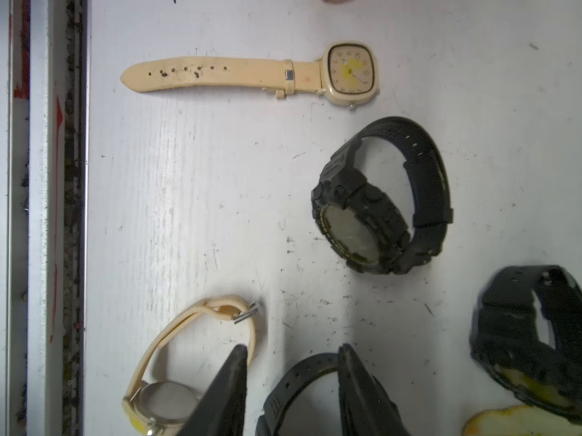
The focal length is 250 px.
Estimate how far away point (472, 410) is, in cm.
16.6
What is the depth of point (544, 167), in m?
0.17
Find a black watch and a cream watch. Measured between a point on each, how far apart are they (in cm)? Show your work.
Black watch: pixel (359, 220), depth ~ 11.0 cm
Cream watch: pixel (340, 77), depth ~ 14.5 cm
Gap across the image ~ 7.8 cm
Depth gap = 14.5 - 11.0 = 3.5 cm
Total distance = sqrt(gap across the image**2 + depth gap**2) = sqrt(7.8**2 + 3.5**2) = 8.5 cm
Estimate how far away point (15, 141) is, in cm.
13.1
